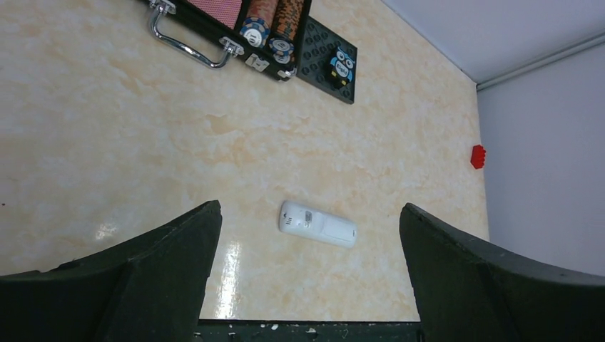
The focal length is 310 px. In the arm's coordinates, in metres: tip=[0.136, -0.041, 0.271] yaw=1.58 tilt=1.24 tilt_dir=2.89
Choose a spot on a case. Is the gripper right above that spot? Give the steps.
Case: pixel (265, 63)
Where the gripper would land: (169, 238)
Offset right in the picture ≈ 0.091 m
Offset up in the picture ≈ 0.249 m
Picture right, in the arm's axes = (cos(yaw), sin(yaw)) = (cos(1.58), sin(1.58)) = (-0.009, 1.000)
Picture up, in the arm's axes = (-sin(yaw), cos(yaw)) = (-1.000, -0.009)
Move = offset right × picture right + offset up × picture up = 0.091 × (-0.009, 1.000) + 0.249 × (-1.000, -0.009) = (-0.250, 0.089) m
New position = tip + move = (0.136, -0.041) + (-0.250, 0.089) = (-0.114, 0.048) m
Length of the move = √((-0.250)² + 0.089²) = 0.265 m
Lined up (within 0.02 m)? 0.265 ≥ 0.02, so no
